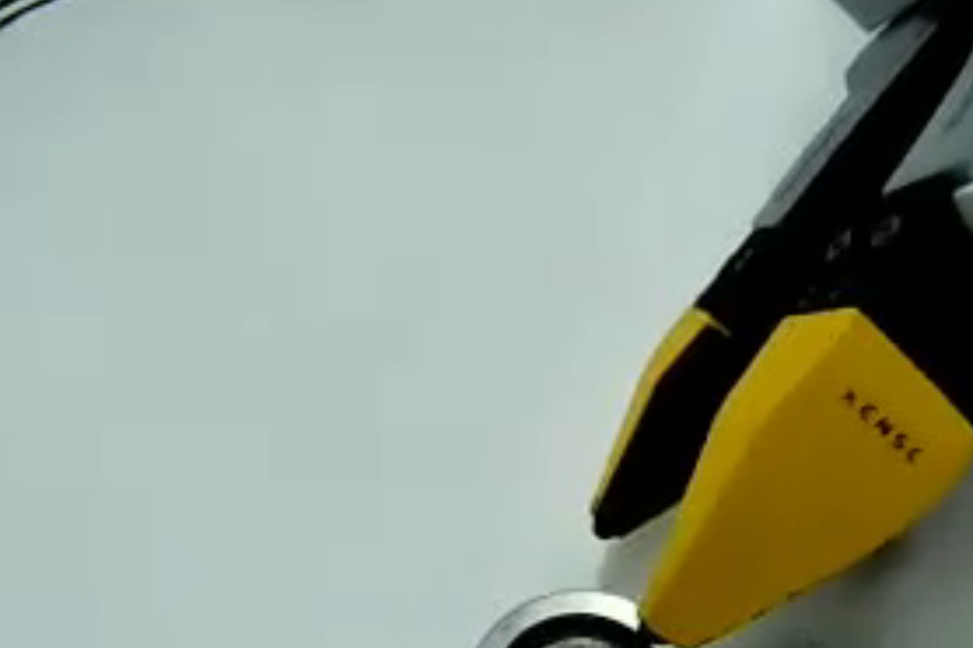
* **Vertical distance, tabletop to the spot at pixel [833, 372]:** 9 centimeters
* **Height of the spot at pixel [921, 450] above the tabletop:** 8 centimeters
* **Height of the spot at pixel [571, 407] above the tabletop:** 0 centimeters
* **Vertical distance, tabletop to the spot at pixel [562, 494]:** 0 centimeters
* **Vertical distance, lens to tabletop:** 15 centimeters
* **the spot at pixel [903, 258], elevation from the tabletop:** 9 centimeters
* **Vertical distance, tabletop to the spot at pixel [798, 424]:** 8 centimeters
